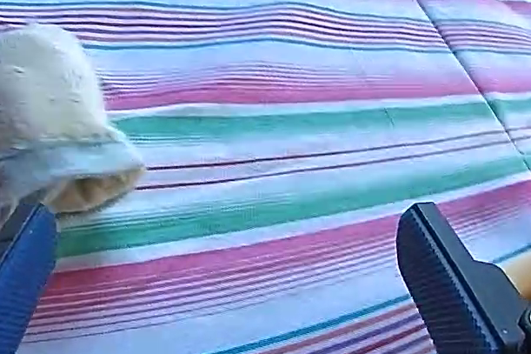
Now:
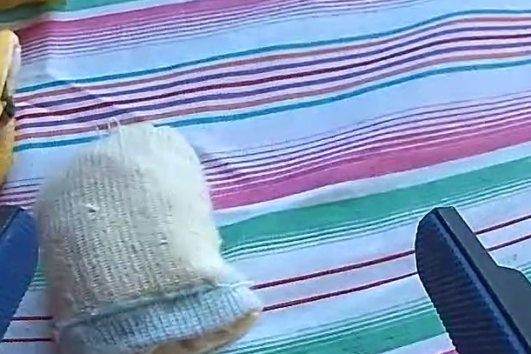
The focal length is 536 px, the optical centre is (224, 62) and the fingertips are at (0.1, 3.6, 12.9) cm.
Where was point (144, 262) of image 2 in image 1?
[62, 112]
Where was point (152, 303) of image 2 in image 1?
[68, 144]
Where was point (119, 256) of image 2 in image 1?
[43, 105]
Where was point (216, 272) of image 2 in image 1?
[113, 132]
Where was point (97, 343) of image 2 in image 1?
[20, 175]
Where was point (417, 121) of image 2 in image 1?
[255, 70]
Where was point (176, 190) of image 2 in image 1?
[84, 70]
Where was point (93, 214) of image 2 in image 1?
[20, 74]
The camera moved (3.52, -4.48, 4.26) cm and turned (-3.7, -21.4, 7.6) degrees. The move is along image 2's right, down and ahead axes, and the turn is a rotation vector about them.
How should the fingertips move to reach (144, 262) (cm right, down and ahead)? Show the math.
Same point in image 1: (62, 112)
Lens distortion: large, but it mostly cancels out here
Without the rotation = (62, 112) rotated by (3.7, 21.4, -7.6) degrees = (272, 83)
Shift in y = 83 − 262 = -179 px
Pixels from centre = 83 − 62 = 21 px
Depth = (focal length × move down − pixels from centre × move ahead) / shift = (536 × (-4.48) − 21 × 4.26) / (-179) = (-2401.28 − 89.46) / (-179) = -2490.74 / (-179) = 13.9 cm
Right of the camera ≈ -2.2 cm
Down from the camera ≈ 5.5 cm
Offset = (right, down, depth) − fingertips = (-2.2, 5.5, 13.9) − (0.1, 3.6, 12.9) = (-2.3, 1.9, 1.0) cm
Between the fingers? no
